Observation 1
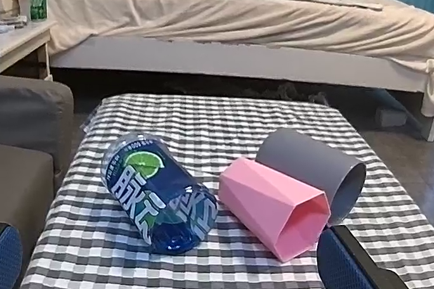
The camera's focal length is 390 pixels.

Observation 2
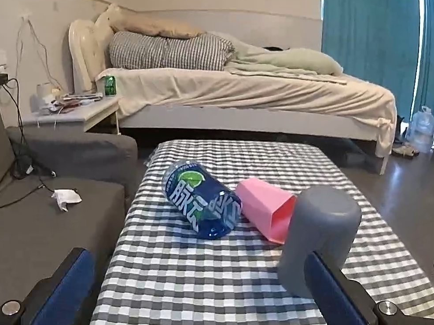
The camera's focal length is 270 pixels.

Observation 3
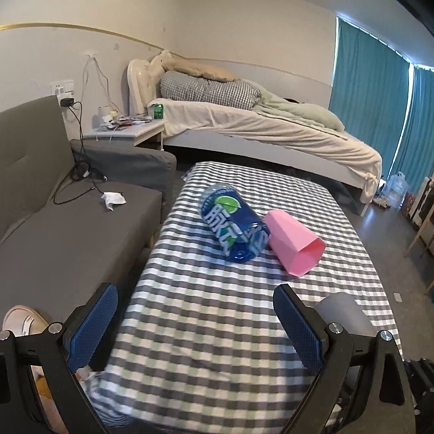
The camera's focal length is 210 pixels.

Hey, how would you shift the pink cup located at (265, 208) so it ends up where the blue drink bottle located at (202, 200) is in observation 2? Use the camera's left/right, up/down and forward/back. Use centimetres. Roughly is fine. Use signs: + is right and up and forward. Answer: (-7, 1, 0)
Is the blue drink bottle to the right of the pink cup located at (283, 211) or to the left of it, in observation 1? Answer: left
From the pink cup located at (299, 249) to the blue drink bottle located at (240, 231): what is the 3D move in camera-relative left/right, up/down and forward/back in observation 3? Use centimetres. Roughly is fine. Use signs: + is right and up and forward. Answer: (-7, 2, 1)
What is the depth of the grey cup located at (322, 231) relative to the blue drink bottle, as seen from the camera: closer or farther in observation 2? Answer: closer
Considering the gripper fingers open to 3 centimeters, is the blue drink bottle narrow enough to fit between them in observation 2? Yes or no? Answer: No
